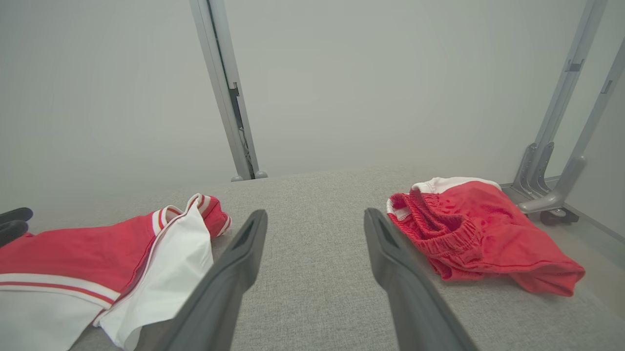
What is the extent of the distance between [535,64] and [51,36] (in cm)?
128.5

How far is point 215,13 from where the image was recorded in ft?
1.814

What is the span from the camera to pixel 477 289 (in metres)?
0.219

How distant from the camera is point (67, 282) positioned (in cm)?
21.9

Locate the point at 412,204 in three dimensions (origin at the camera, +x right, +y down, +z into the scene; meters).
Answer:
(0.117, 0.011, 0.278)

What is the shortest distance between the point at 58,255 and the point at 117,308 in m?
0.096

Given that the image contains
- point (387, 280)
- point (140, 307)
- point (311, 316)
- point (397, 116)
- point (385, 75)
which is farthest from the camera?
point (397, 116)

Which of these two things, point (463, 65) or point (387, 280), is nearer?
point (387, 280)

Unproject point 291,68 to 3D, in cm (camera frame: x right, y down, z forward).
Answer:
(-5.3, -33.5, 63.1)

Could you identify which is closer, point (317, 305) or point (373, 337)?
point (373, 337)

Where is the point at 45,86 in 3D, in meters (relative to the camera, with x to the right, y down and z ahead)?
(-0.664, -0.273, 0.566)

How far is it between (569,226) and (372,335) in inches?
39.47

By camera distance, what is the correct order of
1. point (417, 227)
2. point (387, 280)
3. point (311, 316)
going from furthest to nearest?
point (417, 227) > point (311, 316) > point (387, 280)

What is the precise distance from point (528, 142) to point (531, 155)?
53 millimetres

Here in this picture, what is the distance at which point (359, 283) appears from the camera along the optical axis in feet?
0.766

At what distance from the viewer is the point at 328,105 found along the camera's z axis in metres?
0.692

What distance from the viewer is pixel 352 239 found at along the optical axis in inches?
11.20

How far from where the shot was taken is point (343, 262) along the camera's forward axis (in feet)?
0.840

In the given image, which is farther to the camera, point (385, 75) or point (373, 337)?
point (385, 75)

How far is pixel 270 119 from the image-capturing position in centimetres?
69.5

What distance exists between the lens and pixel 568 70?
692 mm

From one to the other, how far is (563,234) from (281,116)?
980 mm

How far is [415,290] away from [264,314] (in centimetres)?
17.8
